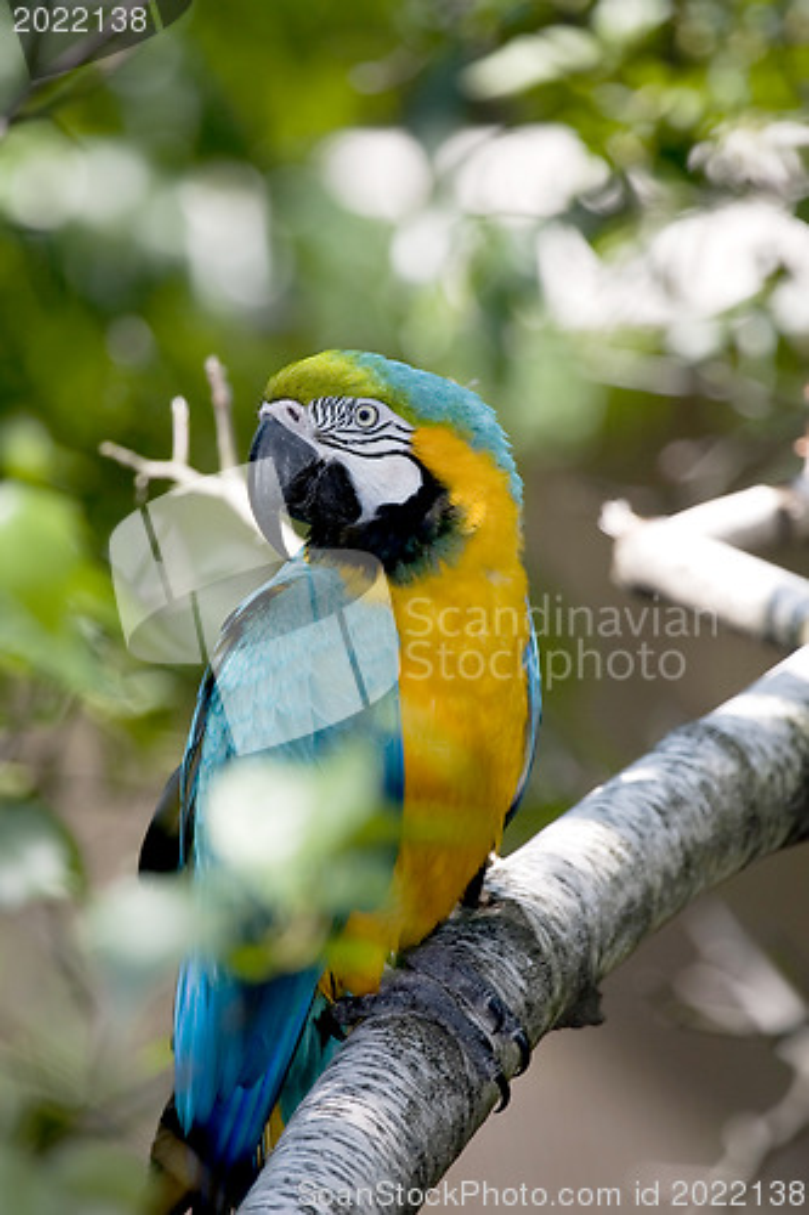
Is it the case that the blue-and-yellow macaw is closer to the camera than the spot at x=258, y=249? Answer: yes
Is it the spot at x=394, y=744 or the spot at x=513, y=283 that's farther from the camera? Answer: the spot at x=513, y=283
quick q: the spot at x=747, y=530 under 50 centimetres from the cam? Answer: no
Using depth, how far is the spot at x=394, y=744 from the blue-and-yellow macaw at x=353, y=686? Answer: 3.3 centimetres
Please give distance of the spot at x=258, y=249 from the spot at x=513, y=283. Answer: 21.5 centimetres
